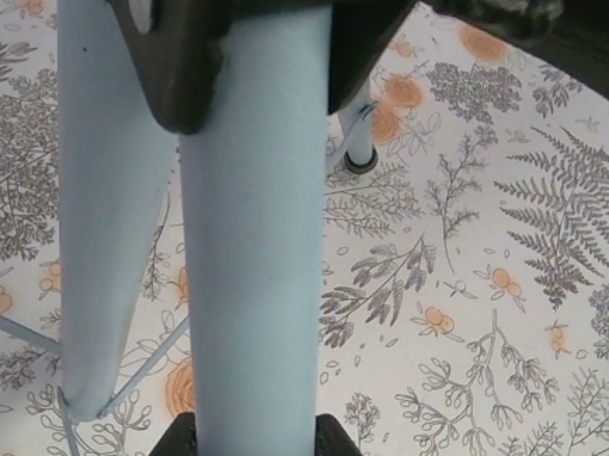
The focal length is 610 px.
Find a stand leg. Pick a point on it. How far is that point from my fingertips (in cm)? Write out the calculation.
Where the fingertips would meet: pixel (258, 446), depth ≈ 9.5 cm
Stand leg: pixel (254, 155), depth ≈ 5.7 cm
Ahead = object depth - fingertip depth = 5.7 - 9.5 = -3.8 cm
Right of the fingertips ≈ -0.1 cm
Down from the fingertips ≈ -4.1 cm
Straight-line distance = √(ahead² + right² + down²) = √((-3.8)² + (-0.1)² + (-4.1)²) = 5.6 cm
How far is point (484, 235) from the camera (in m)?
0.38
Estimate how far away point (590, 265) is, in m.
0.39
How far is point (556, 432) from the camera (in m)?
0.32
